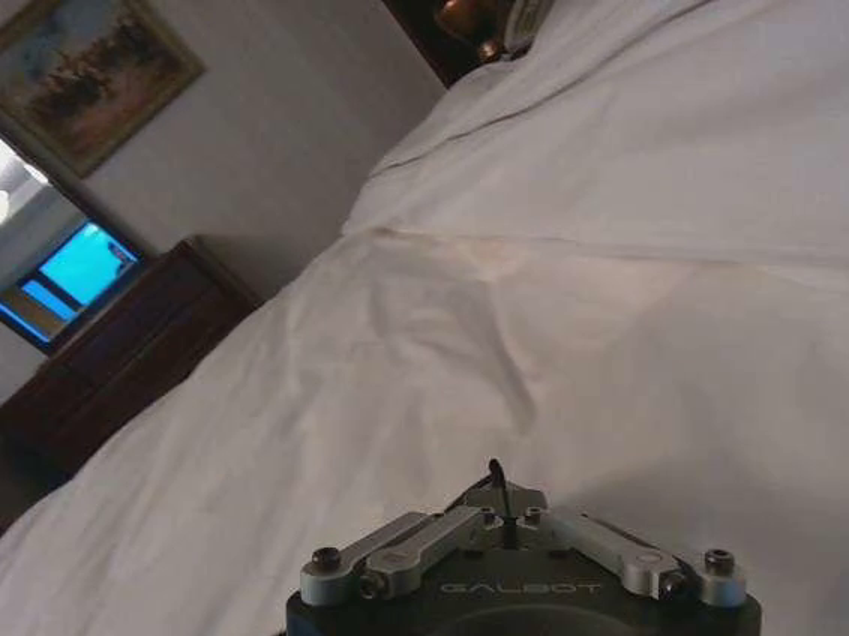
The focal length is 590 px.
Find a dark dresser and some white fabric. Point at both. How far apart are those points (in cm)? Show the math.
Dark dresser: at (177, 308), depth ≈ 263.7 cm
White fabric: at (498, 311), depth ≈ 53.3 cm
Gap across the image ≈ 137.5 cm
Depth gap = 263.7 − 53.3 = 210.4 cm
Total distance = √(gap across the image² + depth gap²) = √(137.5² + 210.4²) = 251.3 cm
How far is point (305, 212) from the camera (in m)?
3.177
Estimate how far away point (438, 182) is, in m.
0.659
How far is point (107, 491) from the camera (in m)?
0.916
